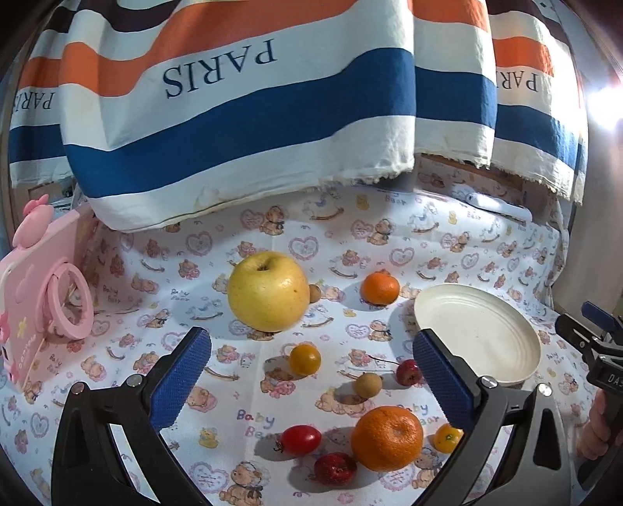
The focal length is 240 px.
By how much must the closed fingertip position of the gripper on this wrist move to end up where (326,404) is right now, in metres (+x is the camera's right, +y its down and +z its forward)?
(0.014, 0.084, 0.041)

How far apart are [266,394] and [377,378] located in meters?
0.094

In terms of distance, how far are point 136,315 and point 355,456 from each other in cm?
29.8

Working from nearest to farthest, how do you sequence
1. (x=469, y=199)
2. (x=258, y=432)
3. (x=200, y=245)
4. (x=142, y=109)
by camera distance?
(x=258, y=432) < (x=142, y=109) < (x=200, y=245) < (x=469, y=199)

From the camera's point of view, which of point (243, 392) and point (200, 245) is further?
point (200, 245)

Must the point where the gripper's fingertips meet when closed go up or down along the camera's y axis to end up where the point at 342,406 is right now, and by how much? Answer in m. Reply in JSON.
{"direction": "down", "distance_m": 0.087}

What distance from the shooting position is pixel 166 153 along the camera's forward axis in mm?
194

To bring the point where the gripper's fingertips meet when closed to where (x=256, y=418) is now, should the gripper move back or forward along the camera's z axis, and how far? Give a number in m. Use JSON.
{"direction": "forward", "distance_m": 0.023}

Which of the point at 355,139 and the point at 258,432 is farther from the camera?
the point at 355,139

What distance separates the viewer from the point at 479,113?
0.173m

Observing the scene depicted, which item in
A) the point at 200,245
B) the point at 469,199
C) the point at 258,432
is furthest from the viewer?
the point at 469,199

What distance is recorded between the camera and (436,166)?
0.380 m

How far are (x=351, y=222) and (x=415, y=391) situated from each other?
19.9cm

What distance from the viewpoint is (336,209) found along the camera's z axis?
27.1cm

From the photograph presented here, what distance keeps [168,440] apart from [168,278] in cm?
22.0

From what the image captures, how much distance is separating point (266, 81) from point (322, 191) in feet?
0.462

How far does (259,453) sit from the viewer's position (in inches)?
4.93

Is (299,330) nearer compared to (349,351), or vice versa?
(349,351)

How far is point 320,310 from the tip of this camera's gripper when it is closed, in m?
0.163

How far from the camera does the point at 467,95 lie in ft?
0.563

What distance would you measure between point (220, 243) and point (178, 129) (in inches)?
5.74

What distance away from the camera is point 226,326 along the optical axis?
248 mm

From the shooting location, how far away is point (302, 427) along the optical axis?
13.5cm

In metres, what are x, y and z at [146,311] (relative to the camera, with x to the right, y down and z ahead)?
(-0.217, 0.069, 0.258)

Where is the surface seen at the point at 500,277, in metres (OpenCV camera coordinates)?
(0.358, 0.033, 0.345)

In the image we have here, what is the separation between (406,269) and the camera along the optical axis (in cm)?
32.0

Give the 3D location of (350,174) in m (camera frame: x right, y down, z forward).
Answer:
(0.032, -0.068, 0.181)
